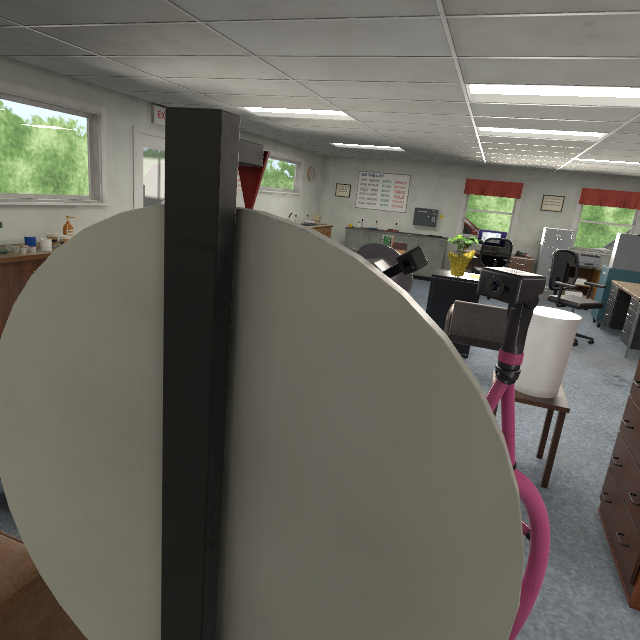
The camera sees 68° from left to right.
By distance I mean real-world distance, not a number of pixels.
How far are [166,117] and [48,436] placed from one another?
39.0 cm

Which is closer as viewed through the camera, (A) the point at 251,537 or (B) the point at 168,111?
(B) the point at 168,111

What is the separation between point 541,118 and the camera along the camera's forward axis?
4.031m

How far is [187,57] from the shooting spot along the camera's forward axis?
10.372ft

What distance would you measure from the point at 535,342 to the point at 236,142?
2.697 meters

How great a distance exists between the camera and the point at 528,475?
2936 millimetres

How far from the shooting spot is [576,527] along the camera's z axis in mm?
2489

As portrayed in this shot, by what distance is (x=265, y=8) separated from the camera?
215.4 centimetres

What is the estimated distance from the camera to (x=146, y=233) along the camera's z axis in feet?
1.425

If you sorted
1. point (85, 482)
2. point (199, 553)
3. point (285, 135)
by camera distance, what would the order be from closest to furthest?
point (199, 553)
point (85, 482)
point (285, 135)

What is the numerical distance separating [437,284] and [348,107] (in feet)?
6.408

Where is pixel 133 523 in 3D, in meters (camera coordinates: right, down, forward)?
(-0.206, 0.225, 0.523)

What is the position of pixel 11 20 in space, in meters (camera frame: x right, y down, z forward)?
(-1.767, -1.716, 2.714)

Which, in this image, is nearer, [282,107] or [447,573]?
[447,573]

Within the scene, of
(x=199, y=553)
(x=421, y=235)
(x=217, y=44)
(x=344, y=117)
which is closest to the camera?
(x=199, y=553)

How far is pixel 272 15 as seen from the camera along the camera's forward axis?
223.3 cm

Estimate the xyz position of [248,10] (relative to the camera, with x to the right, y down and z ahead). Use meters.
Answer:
(-0.332, -1.437, 2.199)

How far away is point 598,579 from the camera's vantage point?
7.038 feet

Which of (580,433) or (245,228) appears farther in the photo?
(580,433)

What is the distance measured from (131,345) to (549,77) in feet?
10.352

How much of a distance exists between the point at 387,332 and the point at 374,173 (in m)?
10.302

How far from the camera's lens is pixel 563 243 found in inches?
339.55

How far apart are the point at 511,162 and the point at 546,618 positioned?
756.4 centimetres
